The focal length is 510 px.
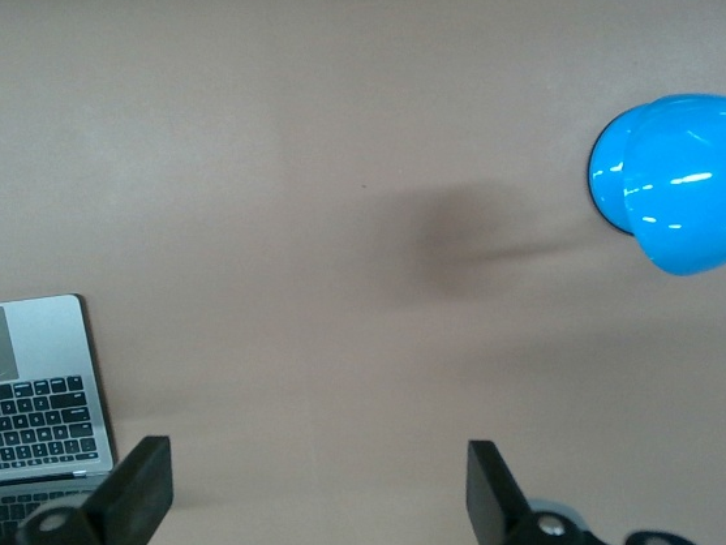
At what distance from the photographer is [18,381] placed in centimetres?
56.1

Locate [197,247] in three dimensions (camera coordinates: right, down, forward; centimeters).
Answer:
(-18.1, -2.8, 54.9)

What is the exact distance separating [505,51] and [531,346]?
0.320 metres

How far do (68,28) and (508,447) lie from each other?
66.5cm

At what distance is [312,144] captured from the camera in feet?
1.754

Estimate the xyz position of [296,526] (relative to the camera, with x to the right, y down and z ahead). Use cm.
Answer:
(-7.9, 30.0, 59.7)

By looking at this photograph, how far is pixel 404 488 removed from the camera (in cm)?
59.1

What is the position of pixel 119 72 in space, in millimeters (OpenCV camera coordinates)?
(-257, -211, 522)

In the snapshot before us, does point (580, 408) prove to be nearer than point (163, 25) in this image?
No

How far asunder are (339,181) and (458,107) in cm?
14.8

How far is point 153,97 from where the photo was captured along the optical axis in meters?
0.526

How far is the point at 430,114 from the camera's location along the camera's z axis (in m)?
0.532

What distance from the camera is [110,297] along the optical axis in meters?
0.555

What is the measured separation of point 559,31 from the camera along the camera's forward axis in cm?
52.2

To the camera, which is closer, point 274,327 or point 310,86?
point 310,86

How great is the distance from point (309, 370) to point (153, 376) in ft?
0.584

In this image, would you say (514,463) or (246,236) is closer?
(246,236)

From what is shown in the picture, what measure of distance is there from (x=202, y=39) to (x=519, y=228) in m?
0.391

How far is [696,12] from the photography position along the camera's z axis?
0.520 m

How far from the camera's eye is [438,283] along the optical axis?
0.558 m

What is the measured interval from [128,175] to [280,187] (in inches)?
6.51
